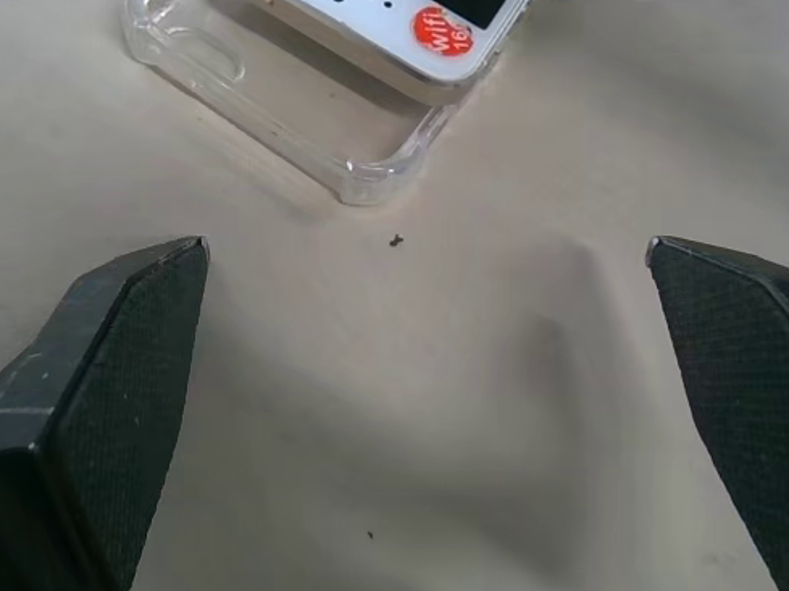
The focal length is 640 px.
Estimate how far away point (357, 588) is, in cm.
9.0
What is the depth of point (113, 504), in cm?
6.5
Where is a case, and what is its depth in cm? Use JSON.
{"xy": [357, 136], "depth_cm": 12.2}
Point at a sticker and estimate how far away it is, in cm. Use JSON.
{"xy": [436, 31], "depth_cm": 11.6}
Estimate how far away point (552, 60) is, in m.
0.138
